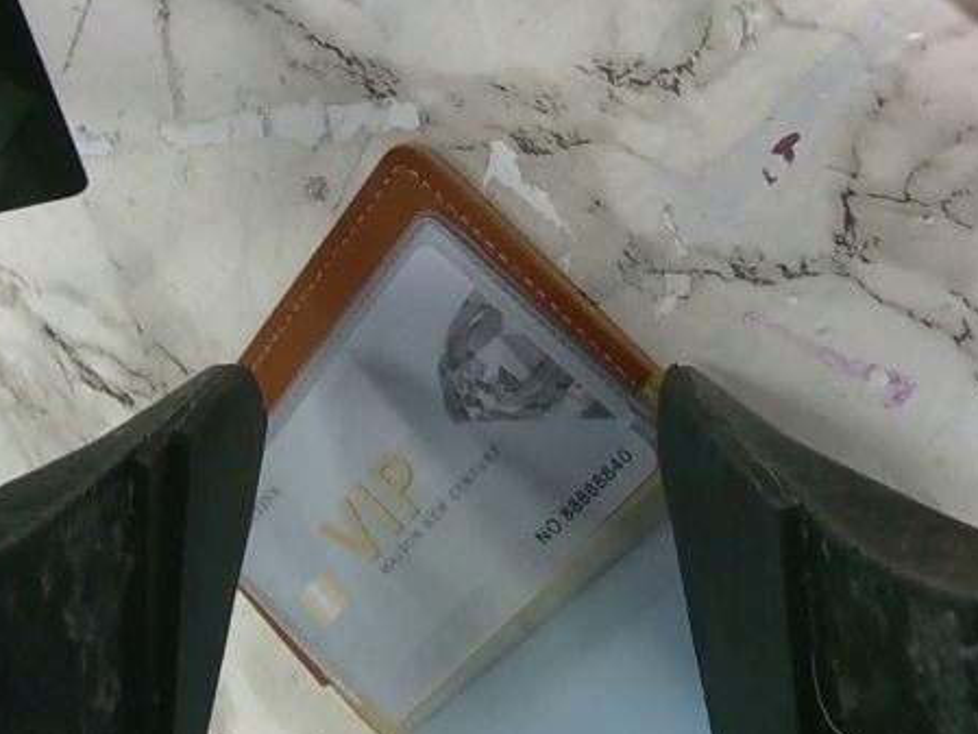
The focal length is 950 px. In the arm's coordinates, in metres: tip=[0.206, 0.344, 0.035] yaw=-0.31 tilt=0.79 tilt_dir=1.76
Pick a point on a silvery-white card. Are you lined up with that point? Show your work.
Silvery-white card: pixel (460, 449)
Going straight down, the gripper lands at: (491, 362)
Offset right in the picture ≈ -0.006 m
Offset up in the picture ≈ -0.017 m
Picture right, in the arm's axes = (cos(yaw), sin(yaw)) = (cos(-0.31), sin(-0.31)) = (0.952, -0.305)
Picture up, in the arm's axes = (-sin(yaw), cos(yaw)) = (0.305, 0.952)
Move = offset right × picture right + offset up × picture up = -0.006 × (0.952, -0.305) + (-0.017) × (0.305, 0.952) = (-0.011, -0.014) m
Target = tip + move = (0.206, 0.344) + (-0.011, -0.014) = (0.195, 0.330) m
Length of the move = √((-0.011)² + (-0.014)²) = 0.018 m
Lined up (within 0.02 m)? 0.018 < 0.02, so yes
